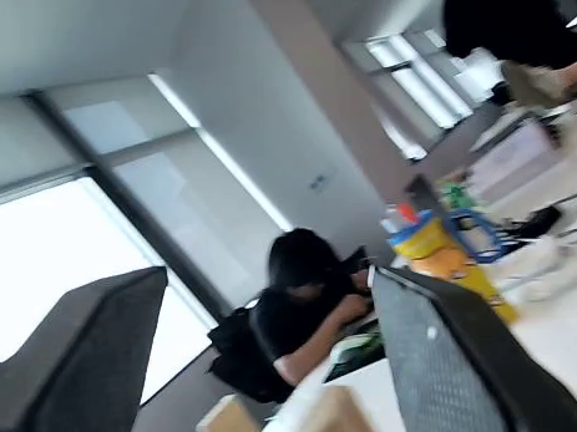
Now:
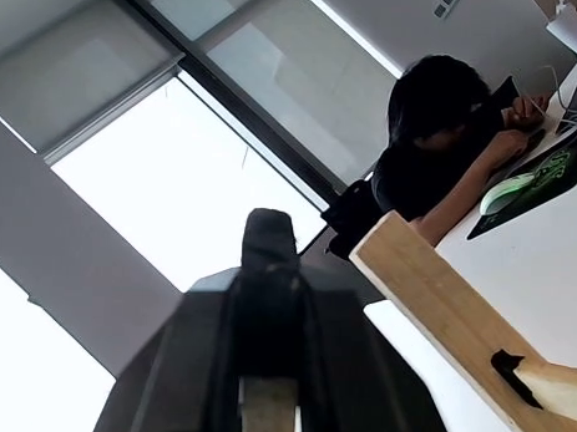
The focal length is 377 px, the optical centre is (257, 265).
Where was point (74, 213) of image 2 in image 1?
out of view
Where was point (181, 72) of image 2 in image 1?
[83, 178]
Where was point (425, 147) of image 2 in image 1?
[295, 295]
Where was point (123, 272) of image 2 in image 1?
out of view
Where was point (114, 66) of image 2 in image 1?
[13, 157]
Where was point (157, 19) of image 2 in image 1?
[72, 128]
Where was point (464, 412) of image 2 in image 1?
out of view
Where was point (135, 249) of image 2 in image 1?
out of view
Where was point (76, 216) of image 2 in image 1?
out of view
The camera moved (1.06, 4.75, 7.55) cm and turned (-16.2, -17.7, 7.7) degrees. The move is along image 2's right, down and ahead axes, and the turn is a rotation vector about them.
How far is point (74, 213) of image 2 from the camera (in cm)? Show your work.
Match in image 1: out of view, so can't triangulate
Estimated depth ≈ 173.0 cm
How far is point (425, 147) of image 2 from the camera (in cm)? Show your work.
Match in image 1: (295, 295)
Lens distortion: small
With the camera's turn undone = (295, 295) rotated by (16.2, 17.7, -7.7) degrees = (420, 170)
Parallax in y = 170 - 147 = 23 px
Pixels from centre = 170 - 265 = -95 px
Depth = (focal length · move down - pixels from centre · move ahead) / parallax = (377 · 4.75 - (-95) · 7.55) / 23 = (1790.75 - (-717.25)) / 23 = 2508 / 23 = 109.0 cm
